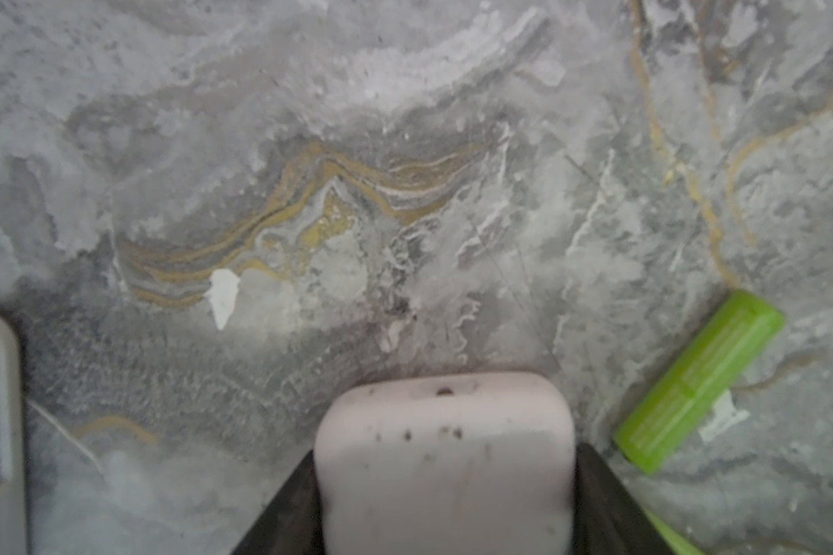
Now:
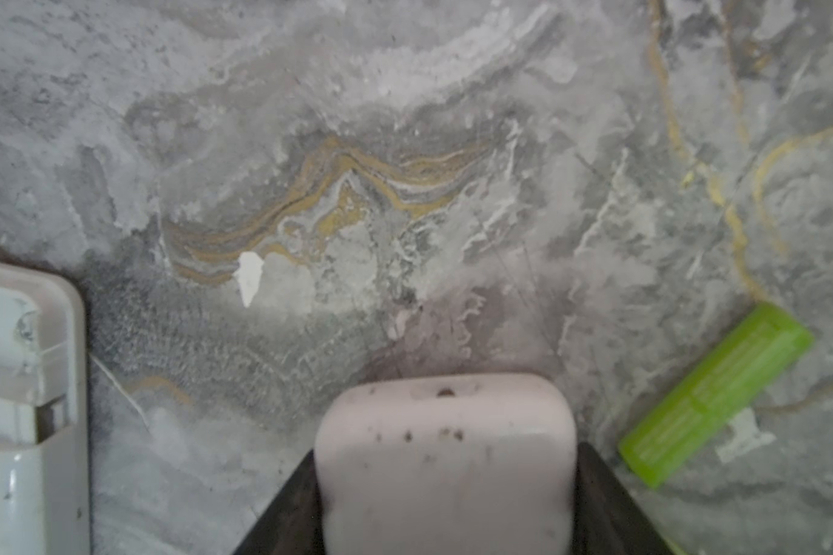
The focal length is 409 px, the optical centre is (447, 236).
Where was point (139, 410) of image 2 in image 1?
[90, 457]
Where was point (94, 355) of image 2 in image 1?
[32, 399]
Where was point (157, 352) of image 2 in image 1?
[112, 388]
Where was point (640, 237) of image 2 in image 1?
[627, 234]
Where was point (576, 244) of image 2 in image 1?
[567, 244]
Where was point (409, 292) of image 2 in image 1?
[402, 301]
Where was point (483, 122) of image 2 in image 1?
[475, 125]
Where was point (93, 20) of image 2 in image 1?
[23, 11]
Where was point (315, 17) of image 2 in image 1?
[294, 15]
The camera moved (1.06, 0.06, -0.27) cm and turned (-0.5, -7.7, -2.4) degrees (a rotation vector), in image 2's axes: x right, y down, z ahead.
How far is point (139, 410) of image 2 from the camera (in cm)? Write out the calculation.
Same point in image 1: (90, 457)
Lens distortion: small, but non-square pixels can throw off triangulation
Estimated depth ≈ 11.0 cm
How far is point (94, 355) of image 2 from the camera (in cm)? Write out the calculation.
Same point in image 1: (32, 399)
Lens distortion: small, but non-square pixels can throw off triangulation
Estimated depth ≈ 10.8 cm
